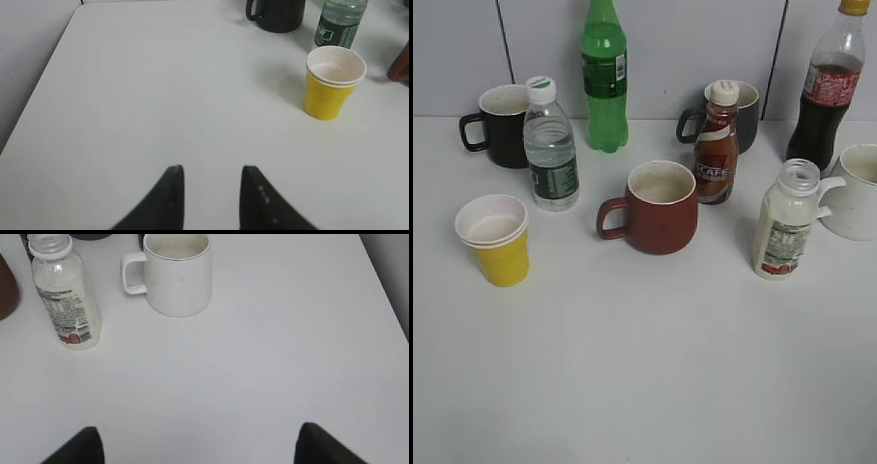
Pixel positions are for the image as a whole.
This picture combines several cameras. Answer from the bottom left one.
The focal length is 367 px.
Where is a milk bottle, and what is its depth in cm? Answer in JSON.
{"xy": [64, 286], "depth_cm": 36.6}
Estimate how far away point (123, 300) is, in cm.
49.0
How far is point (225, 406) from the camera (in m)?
0.399
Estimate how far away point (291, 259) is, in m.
0.559
